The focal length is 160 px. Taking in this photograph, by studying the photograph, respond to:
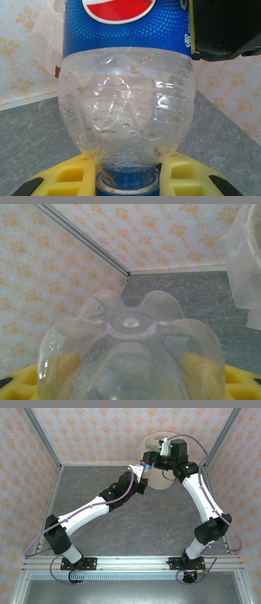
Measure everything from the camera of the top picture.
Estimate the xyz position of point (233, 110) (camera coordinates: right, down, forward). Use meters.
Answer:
(0.402, 0.045, 0.607)

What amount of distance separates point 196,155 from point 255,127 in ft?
0.942

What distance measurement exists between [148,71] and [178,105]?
19 millimetres

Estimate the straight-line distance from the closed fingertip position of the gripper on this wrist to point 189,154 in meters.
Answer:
0.403

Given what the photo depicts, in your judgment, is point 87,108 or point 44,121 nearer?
point 87,108

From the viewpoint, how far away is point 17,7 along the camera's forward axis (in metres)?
0.357

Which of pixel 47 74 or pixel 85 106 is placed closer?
pixel 85 106

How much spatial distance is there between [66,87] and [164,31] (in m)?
0.048

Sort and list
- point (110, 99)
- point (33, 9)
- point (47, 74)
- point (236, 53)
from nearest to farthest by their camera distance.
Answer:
point (110, 99) < point (236, 53) < point (33, 9) < point (47, 74)

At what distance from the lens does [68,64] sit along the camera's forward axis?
73mm

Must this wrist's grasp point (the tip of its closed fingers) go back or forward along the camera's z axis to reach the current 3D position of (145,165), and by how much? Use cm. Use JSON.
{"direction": "back", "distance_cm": 3.0}

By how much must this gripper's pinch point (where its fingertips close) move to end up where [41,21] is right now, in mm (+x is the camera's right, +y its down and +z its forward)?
(-134, -153, 150)

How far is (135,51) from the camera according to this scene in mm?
63

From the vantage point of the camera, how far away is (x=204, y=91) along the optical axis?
69.8 cm

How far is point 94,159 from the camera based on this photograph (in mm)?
66

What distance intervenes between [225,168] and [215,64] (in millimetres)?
383

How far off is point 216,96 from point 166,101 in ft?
2.245

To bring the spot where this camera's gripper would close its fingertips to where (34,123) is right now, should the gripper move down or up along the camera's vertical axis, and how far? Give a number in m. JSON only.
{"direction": "down", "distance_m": 0.034}

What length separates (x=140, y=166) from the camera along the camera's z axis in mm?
62

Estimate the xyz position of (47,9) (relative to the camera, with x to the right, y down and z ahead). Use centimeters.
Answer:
(-12.5, -13.7, 24.5)

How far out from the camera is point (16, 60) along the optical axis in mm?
426

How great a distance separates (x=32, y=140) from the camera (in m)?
0.405

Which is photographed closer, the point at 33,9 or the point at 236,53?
the point at 236,53

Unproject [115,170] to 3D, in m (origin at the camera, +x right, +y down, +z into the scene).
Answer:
(-0.005, 0.028, 0.062)

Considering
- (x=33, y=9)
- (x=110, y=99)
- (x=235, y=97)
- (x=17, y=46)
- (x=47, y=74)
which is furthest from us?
(x=235, y=97)

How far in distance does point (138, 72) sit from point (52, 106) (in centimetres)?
48.9

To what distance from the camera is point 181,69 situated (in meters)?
0.069
